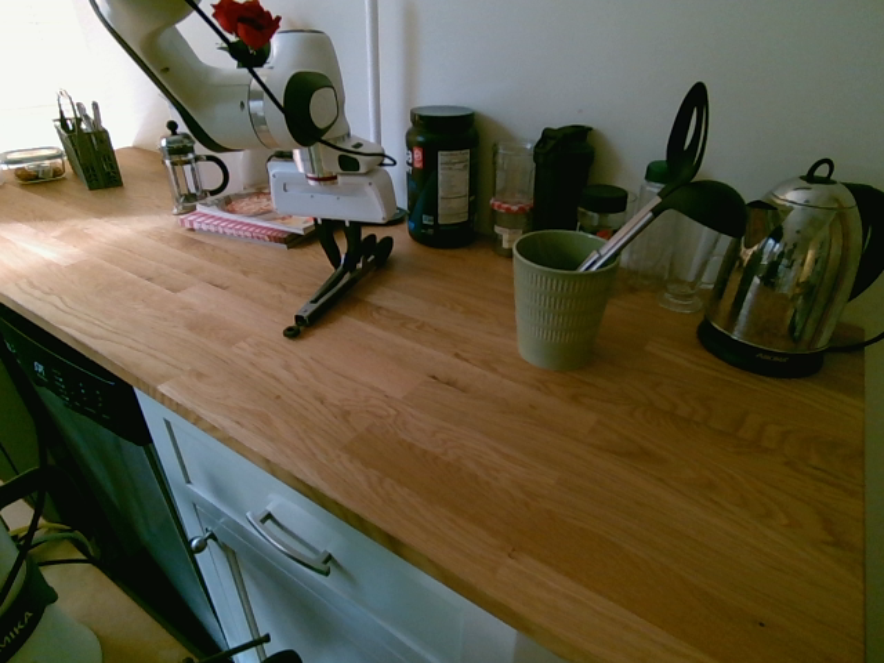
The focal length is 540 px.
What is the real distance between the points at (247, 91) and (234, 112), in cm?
3.0
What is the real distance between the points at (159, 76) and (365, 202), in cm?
29.2
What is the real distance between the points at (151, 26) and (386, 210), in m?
0.357
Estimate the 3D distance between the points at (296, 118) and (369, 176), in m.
0.143
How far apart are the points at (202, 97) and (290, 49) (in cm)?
12.1
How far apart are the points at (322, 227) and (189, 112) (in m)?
0.251
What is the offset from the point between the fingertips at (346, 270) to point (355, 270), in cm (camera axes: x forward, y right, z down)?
-1.8, 1.9, 0.2
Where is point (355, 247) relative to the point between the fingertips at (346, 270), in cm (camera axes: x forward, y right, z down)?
-4.2, 2.3, -3.0
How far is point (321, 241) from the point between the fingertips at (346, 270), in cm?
6.2
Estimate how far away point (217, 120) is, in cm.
65.1
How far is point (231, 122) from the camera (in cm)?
64.7
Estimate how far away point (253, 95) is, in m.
0.628
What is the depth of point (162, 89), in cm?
61.0
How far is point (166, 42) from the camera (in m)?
0.569
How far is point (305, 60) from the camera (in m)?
0.663
